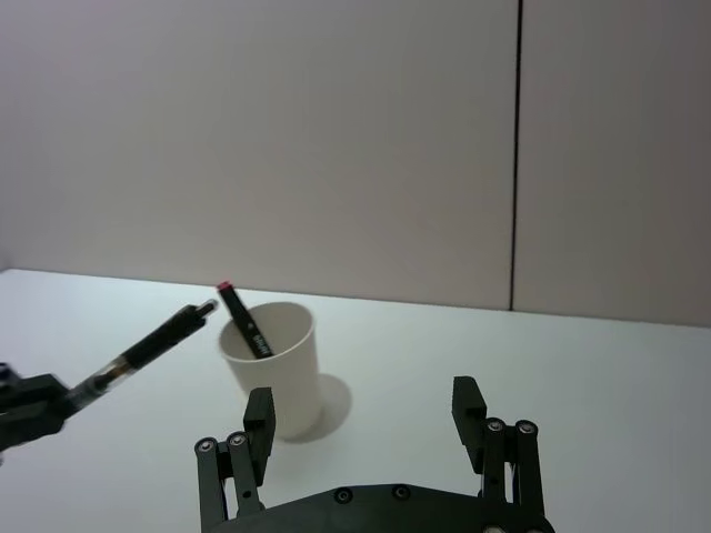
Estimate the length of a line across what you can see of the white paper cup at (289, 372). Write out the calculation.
True span ≈ 12.8 cm
Endpoints: (251, 307), (318, 422)
Apparent span = sqrt((318 - 251)^2 + (422 - 307)^2) = 133 px
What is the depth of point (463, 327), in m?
0.523
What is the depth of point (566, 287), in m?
0.493
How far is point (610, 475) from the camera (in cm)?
34.6
